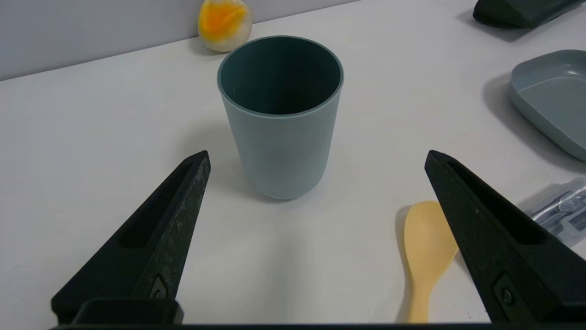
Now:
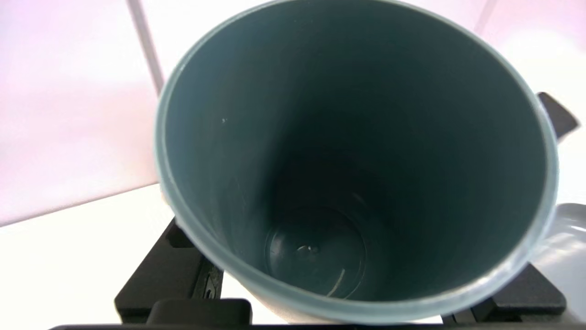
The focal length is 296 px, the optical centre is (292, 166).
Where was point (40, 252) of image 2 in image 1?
[95, 87]
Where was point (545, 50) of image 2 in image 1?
out of view
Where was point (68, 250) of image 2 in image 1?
[118, 85]
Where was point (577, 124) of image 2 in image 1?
out of view
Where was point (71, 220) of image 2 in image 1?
[116, 65]
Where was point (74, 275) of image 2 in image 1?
[126, 101]
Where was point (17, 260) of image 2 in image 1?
[78, 91]
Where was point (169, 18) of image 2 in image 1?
out of view
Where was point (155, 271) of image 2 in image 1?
on the gripper
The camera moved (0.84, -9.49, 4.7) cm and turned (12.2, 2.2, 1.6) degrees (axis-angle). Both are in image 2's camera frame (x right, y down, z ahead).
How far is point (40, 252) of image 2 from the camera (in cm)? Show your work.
Same point in image 1: (95, 87)
Lens distortion: small
With the camera's turn undone = (95, 87) rotated by (-12.2, -2.2, -1.6) degrees = (83, 156)
Shift in y = 156 - 252 = -96 px
Pixels from centre = 156 - 166 = -10 px
Depth = (focal length × move down - pixels from centre × move ahead) / shift = (296 × (-9.49) - (-10) × 4.7) / (-96) = (-2809.04 - (-47)) / (-96) = -2762.04 / (-96) = 28.8 cm
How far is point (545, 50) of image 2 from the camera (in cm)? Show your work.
Same point in image 1: out of view, so can't triangulate
Estimated depth ≈ 51.2 cm
